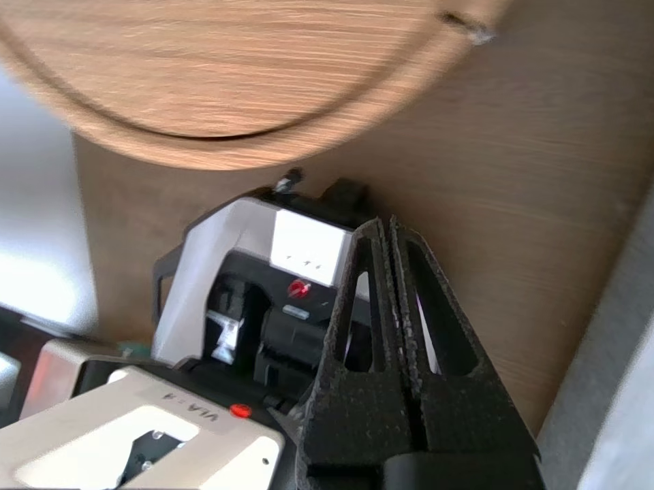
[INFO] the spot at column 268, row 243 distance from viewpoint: 0.722 metres
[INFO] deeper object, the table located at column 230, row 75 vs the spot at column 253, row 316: The spot at column 253, row 316
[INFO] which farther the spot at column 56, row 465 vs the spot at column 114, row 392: The spot at column 114, row 392
